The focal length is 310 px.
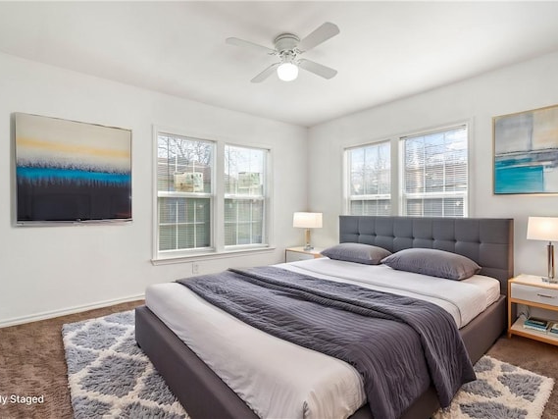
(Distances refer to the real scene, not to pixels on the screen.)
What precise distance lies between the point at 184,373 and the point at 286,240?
142 inches

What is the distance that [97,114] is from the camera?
332cm

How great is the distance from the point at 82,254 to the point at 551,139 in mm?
4770

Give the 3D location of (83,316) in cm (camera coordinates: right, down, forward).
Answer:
(-203, 111, 310)

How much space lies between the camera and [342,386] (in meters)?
1.24

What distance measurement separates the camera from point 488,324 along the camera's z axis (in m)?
2.51

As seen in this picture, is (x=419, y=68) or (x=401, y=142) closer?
(x=419, y=68)

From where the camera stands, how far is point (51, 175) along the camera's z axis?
3008mm

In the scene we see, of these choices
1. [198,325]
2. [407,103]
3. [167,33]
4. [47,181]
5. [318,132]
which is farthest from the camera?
[318,132]

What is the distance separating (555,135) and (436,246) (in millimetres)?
1446

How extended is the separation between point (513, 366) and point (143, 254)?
145 inches

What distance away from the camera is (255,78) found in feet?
9.14

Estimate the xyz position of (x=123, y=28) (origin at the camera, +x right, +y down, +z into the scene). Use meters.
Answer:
(-1.26, -1.45, 2.42)

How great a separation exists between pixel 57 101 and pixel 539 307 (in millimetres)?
4967

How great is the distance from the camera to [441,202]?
147 inches

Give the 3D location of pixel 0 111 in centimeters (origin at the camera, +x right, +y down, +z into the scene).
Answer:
(-262, -92, 279)

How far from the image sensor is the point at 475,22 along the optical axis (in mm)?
2403

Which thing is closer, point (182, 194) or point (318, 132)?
point (182, 194)

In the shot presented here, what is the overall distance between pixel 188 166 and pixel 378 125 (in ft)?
8.77

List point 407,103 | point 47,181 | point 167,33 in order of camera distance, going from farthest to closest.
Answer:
point 407,103, point 47,181, point 167,33

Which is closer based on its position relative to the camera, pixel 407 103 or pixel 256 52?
pixel 256 52

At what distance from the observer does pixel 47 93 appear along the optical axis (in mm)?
3018

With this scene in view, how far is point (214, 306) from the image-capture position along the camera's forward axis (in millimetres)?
2036
